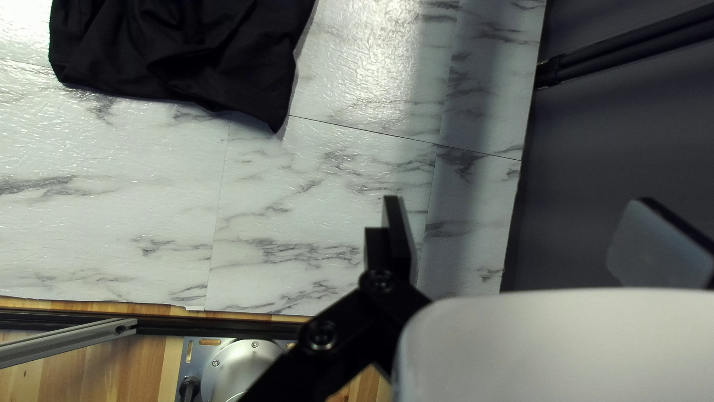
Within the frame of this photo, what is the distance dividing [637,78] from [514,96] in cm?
16.5

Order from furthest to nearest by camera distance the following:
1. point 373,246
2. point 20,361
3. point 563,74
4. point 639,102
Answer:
point 563,74 → point 639,102 → point 20,361 → point 373,246

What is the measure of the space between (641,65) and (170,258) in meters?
0.65

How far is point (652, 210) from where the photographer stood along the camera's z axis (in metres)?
0.13

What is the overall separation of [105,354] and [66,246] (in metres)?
0.15

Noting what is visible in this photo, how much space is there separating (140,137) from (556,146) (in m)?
0.60

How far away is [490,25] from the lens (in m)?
0.61

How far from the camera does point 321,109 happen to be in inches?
21.55

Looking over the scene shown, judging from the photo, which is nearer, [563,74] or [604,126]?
[604,126]

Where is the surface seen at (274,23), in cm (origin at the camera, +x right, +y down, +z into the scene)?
(-9.1, -23.0, 50.1)

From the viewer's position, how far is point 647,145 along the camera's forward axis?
486 millimetres

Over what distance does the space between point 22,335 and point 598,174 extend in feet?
2.50

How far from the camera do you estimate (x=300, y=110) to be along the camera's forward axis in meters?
0.54

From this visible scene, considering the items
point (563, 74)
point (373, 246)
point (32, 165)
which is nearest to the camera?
point (373, 246)

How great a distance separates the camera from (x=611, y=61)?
53.6cm

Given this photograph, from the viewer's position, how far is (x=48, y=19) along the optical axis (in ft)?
1.47

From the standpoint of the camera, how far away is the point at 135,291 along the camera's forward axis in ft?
1.64

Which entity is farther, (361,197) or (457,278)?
(457,278)

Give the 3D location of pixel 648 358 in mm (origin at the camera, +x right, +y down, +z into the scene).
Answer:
(51, 26, 65)

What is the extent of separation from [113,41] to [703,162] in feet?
2.24

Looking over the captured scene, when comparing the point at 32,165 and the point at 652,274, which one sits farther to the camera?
the point at 32,165

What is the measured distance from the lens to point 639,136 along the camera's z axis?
19.46 inches

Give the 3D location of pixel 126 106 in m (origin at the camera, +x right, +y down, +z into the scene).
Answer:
(-0.268, -0.119, 0.481)
